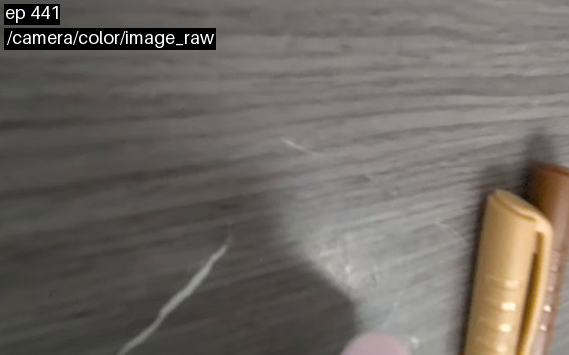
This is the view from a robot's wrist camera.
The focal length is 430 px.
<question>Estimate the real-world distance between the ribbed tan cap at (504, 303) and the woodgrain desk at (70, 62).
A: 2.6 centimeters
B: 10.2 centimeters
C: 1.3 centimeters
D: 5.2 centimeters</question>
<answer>B</answer>
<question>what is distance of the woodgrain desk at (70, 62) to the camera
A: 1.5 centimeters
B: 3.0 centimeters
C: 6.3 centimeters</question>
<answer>C</answer>
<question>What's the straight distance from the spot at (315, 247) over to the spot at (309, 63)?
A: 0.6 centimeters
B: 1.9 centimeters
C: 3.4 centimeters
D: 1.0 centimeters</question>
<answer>C</answer>
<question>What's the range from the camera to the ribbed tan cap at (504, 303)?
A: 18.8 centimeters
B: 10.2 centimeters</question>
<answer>B</answer>
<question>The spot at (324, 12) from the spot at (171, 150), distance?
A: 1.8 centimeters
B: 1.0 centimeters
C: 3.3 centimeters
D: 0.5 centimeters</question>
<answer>C</answer>
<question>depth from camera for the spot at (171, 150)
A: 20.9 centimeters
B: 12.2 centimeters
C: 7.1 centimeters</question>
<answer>C</answer>
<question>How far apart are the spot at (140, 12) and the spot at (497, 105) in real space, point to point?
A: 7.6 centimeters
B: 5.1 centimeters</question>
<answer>A</answer>
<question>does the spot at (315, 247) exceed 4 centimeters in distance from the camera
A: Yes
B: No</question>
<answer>A</answer>
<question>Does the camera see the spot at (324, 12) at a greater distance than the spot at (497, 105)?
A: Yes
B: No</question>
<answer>B</answer>
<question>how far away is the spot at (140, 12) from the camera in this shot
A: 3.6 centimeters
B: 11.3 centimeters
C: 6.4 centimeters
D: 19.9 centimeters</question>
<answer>C</answer>
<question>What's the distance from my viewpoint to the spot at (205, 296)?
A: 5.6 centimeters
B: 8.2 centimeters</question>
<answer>B</answer>
